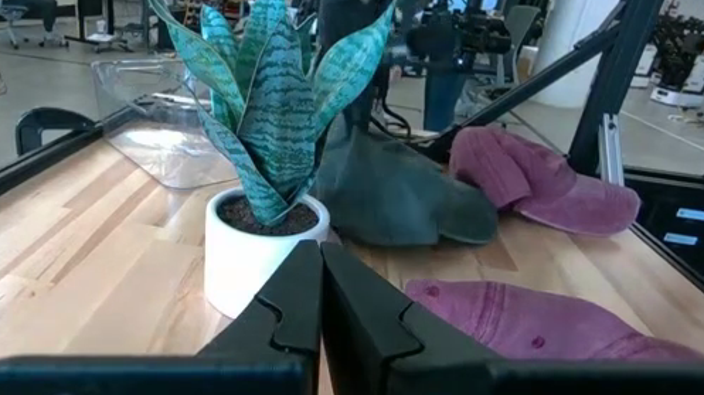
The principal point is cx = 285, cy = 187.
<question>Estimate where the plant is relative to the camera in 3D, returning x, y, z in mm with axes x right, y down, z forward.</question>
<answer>[-4, -55, 302]</answer>
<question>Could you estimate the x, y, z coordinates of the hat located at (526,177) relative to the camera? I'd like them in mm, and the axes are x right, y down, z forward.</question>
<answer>[310, -12, 587]</answer>
